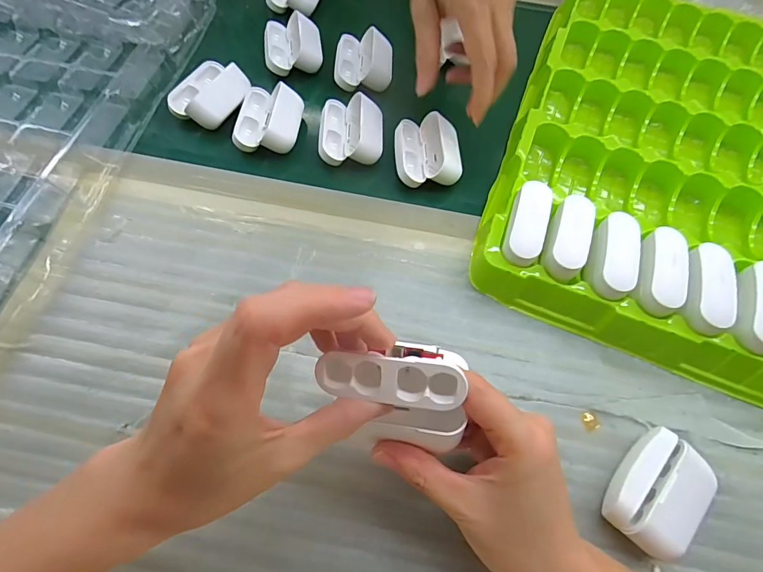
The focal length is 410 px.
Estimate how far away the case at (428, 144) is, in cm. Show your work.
Edges: (434, 110), (435, 182)
True size ≈ 6.0 cm
Size in pixels = √((435 - 434)² + (182 - 110)²) = 72 px
Distance from the camera = focal length × true size / size in pixels = 410 × 6.0 / 72 = 34.2 cm
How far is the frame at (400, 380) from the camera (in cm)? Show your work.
Edges: (315, 365), (468, 383)
True size ≈ 6.6 cm
Size in pixels = √((468 - 315)² + (383 - 365)²) = 154 px
Distance from the camera = focal length × true size / size in pixels = 410 × 6.6 / 154 = 17.6 cm
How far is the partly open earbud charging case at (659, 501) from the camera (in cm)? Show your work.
Edges: (691, 446), (631, 540)
True size ≈ 6.4 cm
Size in pixels = √((691 - 631)² + (540 - 446)²) = 112 px
Distance from the camera = focal length × true size / size in pixels = 410 × 6.4 / 112 = 23.4 cm
